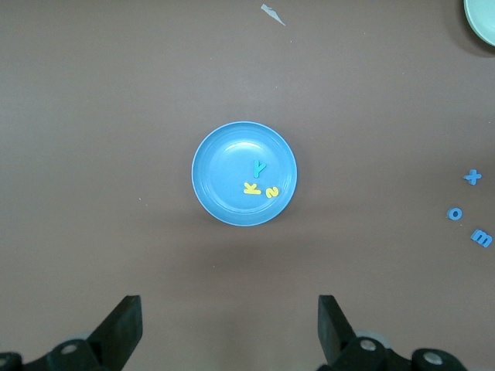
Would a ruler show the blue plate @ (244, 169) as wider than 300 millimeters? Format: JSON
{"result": false}
